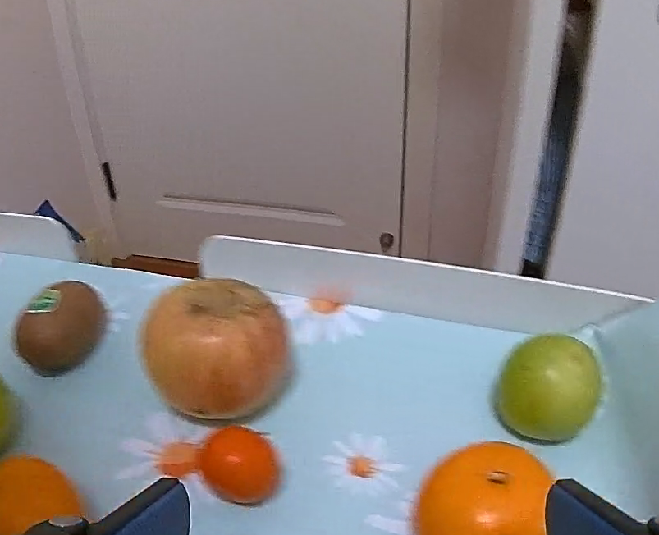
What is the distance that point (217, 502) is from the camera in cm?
27.0

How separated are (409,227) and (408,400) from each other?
1.105m

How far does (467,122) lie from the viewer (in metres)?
1.199

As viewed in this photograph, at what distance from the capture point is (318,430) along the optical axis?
301mm

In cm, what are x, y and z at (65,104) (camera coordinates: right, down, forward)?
(-66.0, -42.1, 140.3)

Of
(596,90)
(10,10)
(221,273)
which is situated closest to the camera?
(596,90)

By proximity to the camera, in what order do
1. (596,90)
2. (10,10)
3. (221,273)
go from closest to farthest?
(596,90)
(221,273)
(10,10)

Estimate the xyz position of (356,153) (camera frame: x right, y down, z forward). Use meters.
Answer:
(0.057, -0.249, 1.315)

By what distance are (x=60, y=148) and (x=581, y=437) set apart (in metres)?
1.445

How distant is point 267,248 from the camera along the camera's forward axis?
1.197 feet

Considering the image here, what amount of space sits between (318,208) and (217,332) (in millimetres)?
1175

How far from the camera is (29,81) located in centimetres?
126.2

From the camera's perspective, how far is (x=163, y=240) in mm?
1632

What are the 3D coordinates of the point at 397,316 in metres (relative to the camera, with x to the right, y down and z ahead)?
(0.040, 0.029, 0.360)

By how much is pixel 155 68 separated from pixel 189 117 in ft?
0.469

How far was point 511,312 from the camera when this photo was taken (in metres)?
0.339

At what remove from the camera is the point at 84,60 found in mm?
1336

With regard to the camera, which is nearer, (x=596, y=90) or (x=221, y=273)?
(x=596, y=90)

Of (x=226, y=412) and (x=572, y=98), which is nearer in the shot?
(x=226, y=412)

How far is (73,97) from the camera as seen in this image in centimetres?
139.6

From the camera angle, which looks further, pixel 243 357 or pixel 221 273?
pixel 221 273

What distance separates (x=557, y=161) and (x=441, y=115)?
2.888 feet
